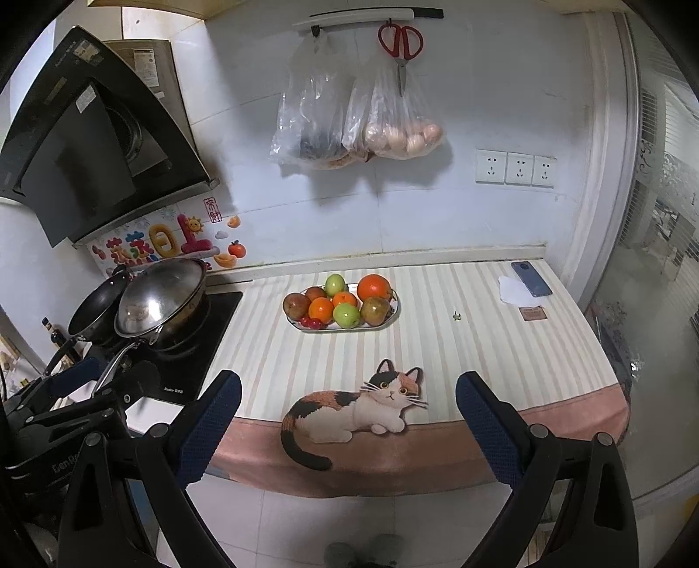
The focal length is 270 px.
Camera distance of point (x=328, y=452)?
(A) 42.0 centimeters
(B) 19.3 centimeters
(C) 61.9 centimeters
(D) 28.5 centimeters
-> A
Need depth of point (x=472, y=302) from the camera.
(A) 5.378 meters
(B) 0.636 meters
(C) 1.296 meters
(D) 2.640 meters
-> B
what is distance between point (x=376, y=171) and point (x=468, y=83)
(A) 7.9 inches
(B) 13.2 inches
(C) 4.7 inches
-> B
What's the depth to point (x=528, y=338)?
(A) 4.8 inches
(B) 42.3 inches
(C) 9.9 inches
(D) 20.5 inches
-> D
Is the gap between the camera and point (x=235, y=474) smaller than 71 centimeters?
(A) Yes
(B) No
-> A
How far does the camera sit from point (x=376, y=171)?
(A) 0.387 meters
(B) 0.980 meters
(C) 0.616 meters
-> C
